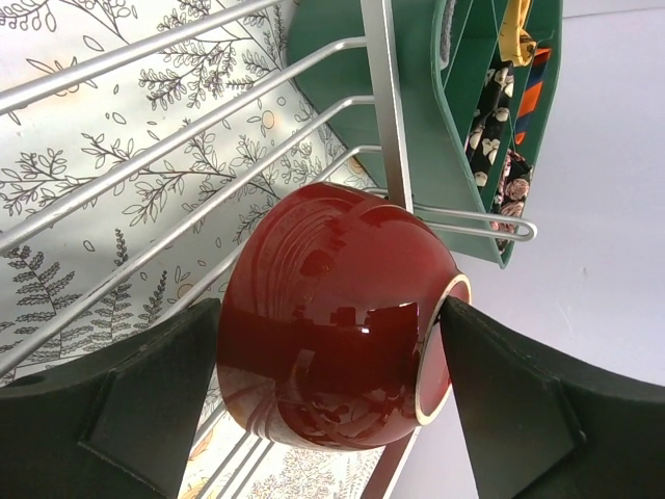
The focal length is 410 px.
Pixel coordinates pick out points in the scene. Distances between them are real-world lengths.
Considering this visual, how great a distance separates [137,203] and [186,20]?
0.241 ft

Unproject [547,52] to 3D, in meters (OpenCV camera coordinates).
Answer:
(0.217, -0.205, 0.410)

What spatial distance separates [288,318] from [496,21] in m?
0.26

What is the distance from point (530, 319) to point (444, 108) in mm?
378

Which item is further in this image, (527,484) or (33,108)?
(33,108)

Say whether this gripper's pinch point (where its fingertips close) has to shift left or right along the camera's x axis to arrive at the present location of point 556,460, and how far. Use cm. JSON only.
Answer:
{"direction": "right", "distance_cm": 4.1}

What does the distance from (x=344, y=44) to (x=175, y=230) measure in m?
0.11

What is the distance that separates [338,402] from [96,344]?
0.324 ft

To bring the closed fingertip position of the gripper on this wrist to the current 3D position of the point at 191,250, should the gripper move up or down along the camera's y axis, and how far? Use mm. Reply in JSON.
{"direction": "up", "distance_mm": 21}

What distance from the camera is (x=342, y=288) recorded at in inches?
4.66

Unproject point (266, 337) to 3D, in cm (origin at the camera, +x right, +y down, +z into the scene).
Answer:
(-1.9, 2.4, 11.9)

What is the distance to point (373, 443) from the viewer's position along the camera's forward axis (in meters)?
0.13

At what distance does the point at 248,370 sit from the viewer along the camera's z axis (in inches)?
4.83

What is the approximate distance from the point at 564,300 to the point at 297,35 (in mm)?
418

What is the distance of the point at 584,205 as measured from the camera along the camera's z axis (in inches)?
18.28

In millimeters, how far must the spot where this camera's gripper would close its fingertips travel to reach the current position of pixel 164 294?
75

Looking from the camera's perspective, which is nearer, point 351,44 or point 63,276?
point 63,276

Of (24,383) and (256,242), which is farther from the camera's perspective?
(256,242)

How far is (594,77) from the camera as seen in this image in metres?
0.47

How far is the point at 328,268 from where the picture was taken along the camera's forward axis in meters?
0.12

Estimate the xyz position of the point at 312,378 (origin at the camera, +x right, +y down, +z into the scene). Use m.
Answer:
(-0.006, 0.035, 0.116)

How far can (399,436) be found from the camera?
0.13 metres

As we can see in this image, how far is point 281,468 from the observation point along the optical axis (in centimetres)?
28.4

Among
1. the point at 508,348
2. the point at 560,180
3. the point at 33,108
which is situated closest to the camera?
the point at 508,348

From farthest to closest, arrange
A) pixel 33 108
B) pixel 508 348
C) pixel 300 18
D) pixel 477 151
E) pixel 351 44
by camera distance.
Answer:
pixel 477 151 → pixel 300 18 → pixel 351 44 → pixel 33 108 → pixel 508 348

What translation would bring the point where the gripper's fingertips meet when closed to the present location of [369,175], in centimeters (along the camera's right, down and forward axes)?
(2.8, -7.7, 14.9)

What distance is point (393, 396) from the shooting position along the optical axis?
0.12 meters
